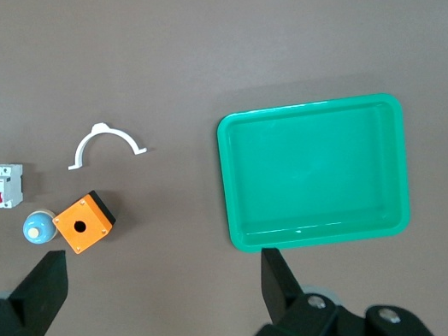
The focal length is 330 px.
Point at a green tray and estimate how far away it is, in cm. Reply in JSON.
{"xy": [314, 172], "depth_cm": 62.7}
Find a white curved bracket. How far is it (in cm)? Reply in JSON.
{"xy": [99, 128], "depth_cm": 61.7}
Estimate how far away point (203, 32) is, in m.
0.61
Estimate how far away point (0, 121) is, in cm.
63.7
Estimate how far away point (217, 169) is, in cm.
63.3
